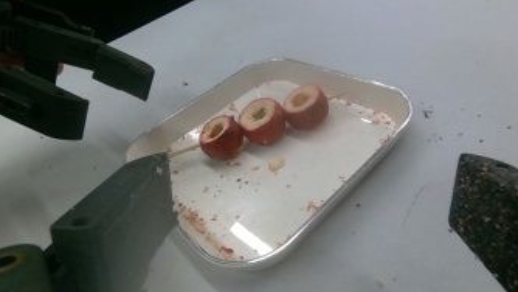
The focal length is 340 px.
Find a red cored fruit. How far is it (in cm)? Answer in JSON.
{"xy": [306, 101], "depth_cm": 21.8}
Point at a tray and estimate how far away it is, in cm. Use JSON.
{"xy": [255, 199], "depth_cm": 18.9}
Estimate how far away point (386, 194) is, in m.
0.174
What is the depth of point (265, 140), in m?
0.213
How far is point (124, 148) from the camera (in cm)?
26.9
